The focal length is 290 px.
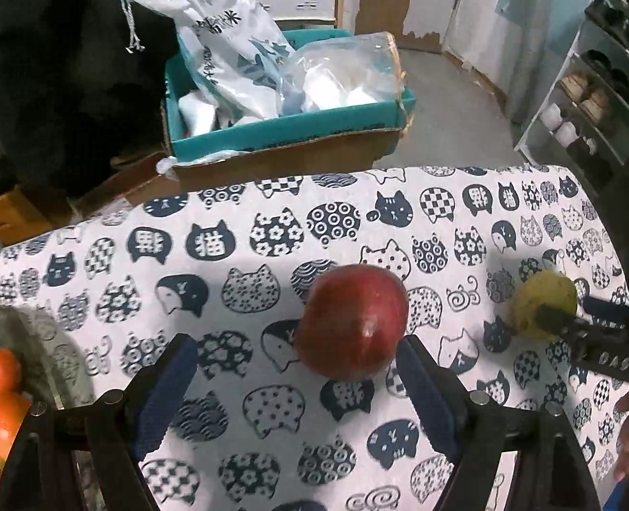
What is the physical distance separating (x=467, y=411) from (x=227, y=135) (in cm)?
34.1

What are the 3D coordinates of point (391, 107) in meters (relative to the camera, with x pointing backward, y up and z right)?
(-0.362, 0.206, 0.111)

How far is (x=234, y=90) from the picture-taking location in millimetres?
341

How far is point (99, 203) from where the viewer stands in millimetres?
533

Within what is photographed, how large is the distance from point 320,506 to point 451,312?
180mm

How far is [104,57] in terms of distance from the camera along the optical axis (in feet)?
0.911

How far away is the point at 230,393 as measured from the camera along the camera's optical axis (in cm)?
16.9

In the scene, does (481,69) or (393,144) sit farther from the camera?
(481,69)

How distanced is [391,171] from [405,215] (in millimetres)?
43

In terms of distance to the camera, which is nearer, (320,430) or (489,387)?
(320,430)

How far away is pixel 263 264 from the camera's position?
0.706ft

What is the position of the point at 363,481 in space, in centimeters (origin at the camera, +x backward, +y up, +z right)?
(-15.6, -15.7, 3.7)

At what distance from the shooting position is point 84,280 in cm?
18.3

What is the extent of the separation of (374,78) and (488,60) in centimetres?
138.7

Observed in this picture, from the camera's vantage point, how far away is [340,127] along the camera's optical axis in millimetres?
364

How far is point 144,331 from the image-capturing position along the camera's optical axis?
0.167 m

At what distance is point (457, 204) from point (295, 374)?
21.1cm

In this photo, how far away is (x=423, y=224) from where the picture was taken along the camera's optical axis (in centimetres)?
24.3

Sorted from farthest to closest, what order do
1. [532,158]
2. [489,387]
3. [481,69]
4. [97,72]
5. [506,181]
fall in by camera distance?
[481,69] → [532,158] → [97,72] → [506,181] → [489,387]

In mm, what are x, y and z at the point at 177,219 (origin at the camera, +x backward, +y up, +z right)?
(-212, 29, -109)

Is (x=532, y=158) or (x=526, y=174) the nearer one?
(x=526, y=174)

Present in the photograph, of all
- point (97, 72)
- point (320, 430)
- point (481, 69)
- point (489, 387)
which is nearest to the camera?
point (320, 430)

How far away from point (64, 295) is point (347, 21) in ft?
3.425
